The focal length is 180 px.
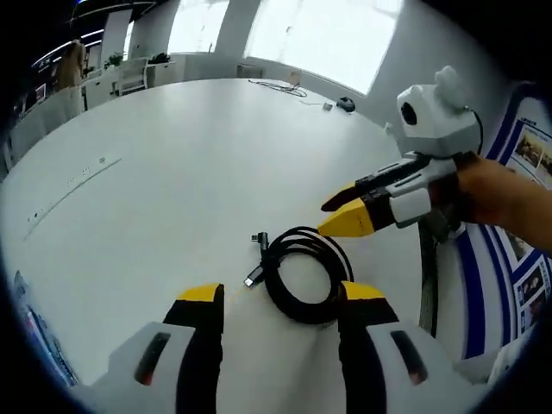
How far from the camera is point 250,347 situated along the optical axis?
127mm

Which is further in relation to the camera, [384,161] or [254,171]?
[384,161]

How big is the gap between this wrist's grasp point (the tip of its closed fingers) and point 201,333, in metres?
0.073

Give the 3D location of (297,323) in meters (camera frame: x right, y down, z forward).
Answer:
(0.016, 0.120, 0.154)

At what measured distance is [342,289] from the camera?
0.332 feet

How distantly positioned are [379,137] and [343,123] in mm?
281

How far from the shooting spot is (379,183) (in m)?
0.163

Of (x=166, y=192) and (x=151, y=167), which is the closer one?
(x=166, y=192)

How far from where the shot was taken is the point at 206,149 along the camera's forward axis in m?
0.314

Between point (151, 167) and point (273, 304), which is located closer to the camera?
point (273, 304)

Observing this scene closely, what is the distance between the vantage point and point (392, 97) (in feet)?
4.602

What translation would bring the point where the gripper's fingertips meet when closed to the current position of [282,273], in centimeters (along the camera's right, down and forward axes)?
(0.4, 2.6, 6.7)

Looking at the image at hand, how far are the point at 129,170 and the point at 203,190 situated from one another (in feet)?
0.492

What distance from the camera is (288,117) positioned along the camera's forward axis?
1.896ft

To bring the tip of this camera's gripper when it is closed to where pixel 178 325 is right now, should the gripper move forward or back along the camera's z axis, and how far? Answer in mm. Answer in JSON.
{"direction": "back", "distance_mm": 68}

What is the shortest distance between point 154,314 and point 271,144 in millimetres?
379

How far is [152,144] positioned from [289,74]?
7.074 ft

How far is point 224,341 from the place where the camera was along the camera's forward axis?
0.406 feet

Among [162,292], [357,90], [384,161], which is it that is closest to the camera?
[162,292]

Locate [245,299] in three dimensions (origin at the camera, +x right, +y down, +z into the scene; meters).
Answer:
(-0.035, 0.094, 0.160)

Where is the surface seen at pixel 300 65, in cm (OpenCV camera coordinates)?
(23.7, -168.0, 172.1)

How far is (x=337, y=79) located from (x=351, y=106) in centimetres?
86.5

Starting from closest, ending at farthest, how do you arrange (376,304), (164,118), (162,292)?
(376,304) → (162,292) → (164,118)

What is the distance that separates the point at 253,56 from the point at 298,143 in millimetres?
2416

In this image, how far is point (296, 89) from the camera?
1.155 m

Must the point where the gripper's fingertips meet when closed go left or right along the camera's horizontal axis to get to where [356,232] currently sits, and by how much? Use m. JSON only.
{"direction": "right", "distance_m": 0.063}

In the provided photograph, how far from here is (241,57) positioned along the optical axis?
1890mm
